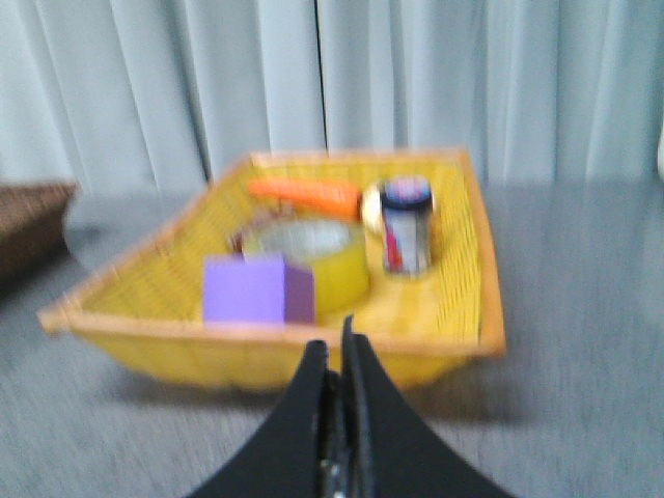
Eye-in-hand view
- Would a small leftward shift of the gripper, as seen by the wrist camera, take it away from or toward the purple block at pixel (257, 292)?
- toward
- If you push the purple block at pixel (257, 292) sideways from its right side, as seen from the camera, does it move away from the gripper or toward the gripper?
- away from the gripper
